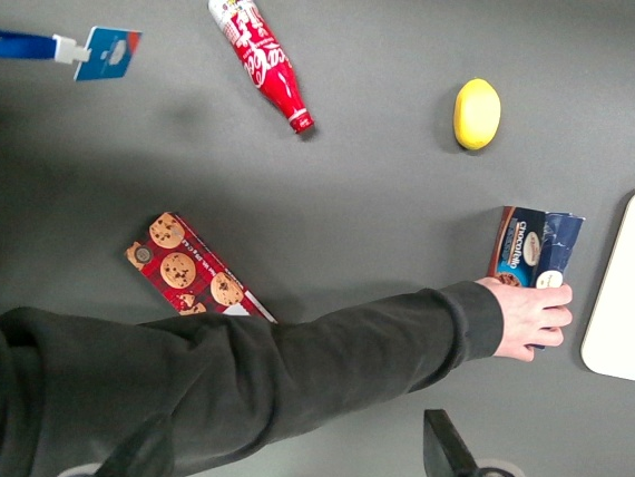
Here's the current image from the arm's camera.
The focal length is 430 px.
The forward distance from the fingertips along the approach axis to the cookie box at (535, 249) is 12.3 in.
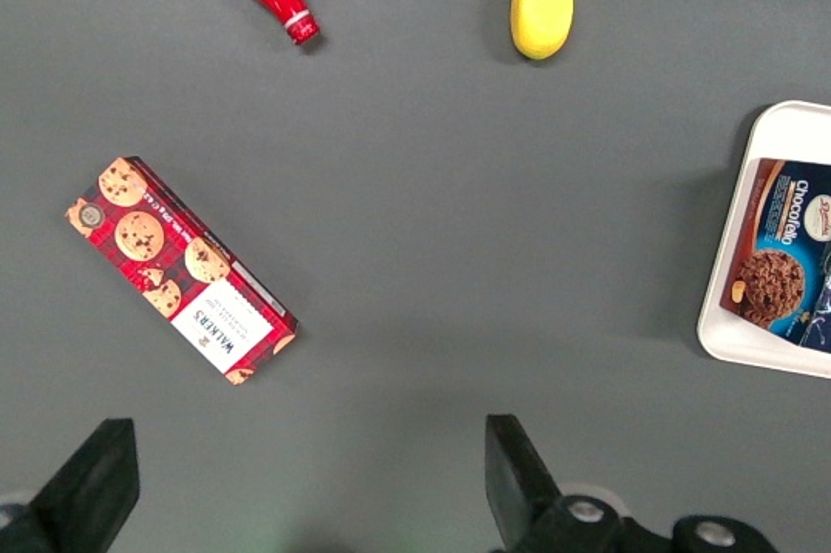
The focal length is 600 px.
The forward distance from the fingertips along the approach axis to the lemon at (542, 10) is 14.7 in.
